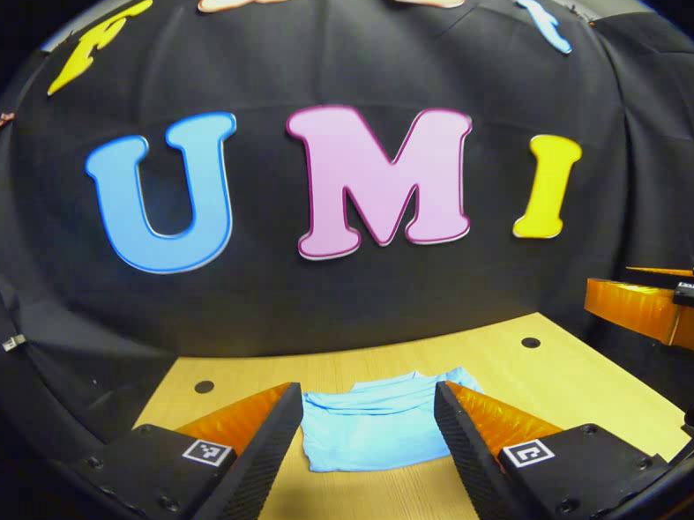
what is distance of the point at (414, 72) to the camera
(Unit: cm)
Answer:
41
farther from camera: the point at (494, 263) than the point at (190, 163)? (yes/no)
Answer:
yes
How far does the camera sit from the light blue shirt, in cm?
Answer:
45
